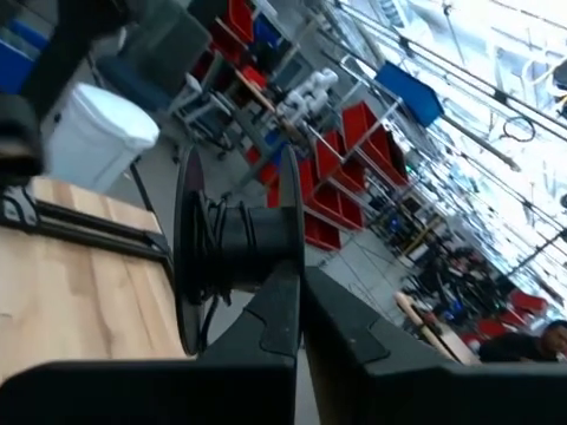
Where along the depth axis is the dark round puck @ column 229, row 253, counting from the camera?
Around 0.4 ft.

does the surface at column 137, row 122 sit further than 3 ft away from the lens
Yes.

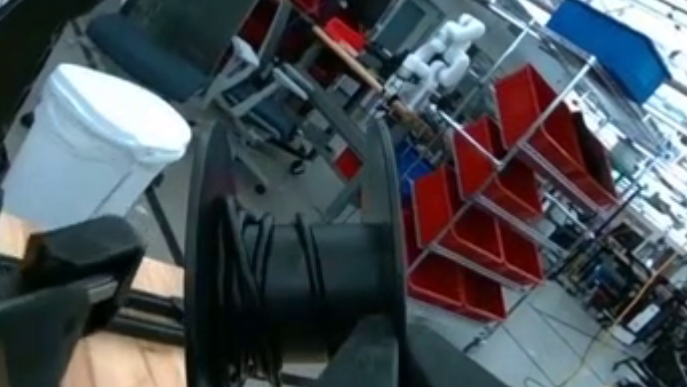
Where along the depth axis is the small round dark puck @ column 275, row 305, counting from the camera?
Around 0.4 ft.

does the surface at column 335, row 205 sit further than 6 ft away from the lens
Yes.

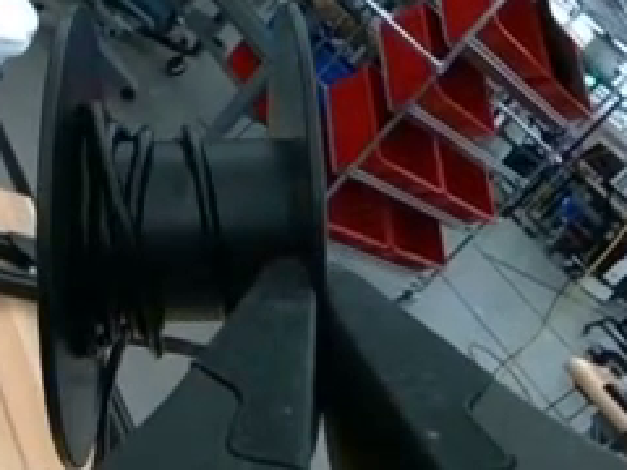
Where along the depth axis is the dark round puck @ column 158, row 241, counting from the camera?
Around 0.4 ft.

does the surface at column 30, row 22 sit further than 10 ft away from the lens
No.

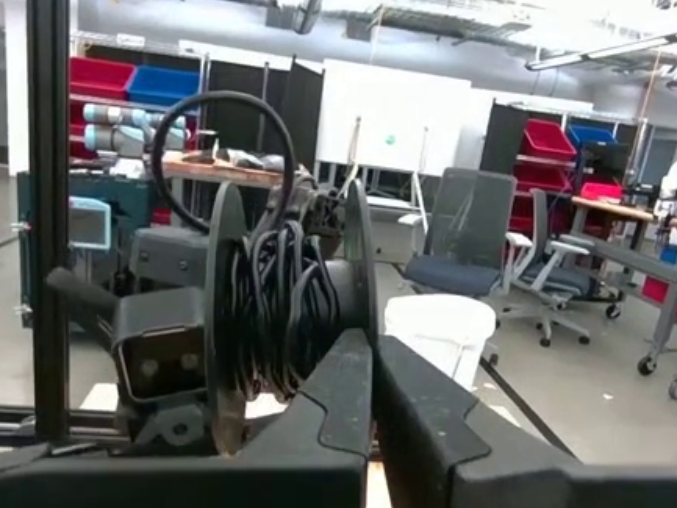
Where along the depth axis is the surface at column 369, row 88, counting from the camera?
Around 15.8 ft.

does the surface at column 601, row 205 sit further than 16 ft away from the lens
No.

